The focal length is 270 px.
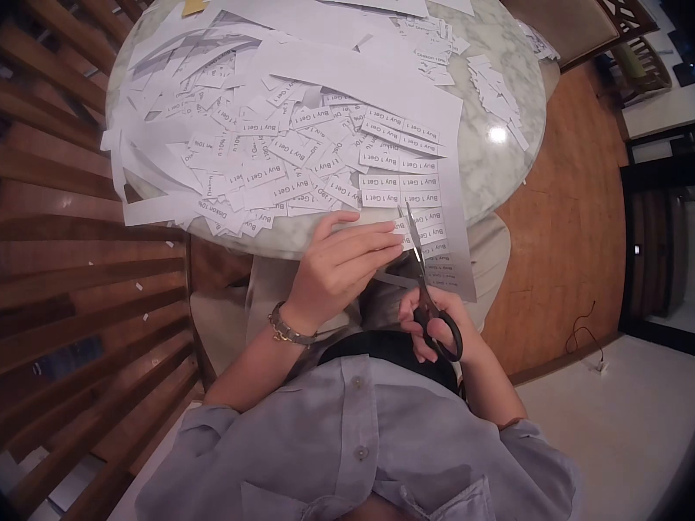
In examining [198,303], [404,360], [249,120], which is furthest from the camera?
[198,303]

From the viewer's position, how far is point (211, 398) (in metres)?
0.256

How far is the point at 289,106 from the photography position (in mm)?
229

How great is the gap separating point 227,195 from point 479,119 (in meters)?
0.289

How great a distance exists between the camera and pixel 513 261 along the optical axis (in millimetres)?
1052

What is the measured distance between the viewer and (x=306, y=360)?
0.345m

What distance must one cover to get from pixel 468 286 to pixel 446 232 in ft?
0.285

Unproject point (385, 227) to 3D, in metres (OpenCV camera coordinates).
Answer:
(0.034, -0.029, 0.233)

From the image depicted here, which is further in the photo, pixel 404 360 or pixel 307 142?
pixel 404 360

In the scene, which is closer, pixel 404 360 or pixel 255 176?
pixel 255 176

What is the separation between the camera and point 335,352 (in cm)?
32.1

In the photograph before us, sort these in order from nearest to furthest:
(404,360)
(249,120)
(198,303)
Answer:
(249,120)
(404,360)
(198,303)

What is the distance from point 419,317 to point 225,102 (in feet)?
0.995

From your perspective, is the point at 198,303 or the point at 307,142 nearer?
the point at 307,142

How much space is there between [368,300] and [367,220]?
22.1cm

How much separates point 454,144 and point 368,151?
0.094 meters

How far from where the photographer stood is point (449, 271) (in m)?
0.290

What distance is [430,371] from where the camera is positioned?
1.007ft

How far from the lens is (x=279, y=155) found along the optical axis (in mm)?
235

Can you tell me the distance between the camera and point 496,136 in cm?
25.6

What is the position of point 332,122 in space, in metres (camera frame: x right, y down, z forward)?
(-0.013, -0.135, 0.236)

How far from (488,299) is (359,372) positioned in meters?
0.247

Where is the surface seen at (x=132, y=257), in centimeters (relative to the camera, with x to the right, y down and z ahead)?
(-97.2, -1.2, 92.3)
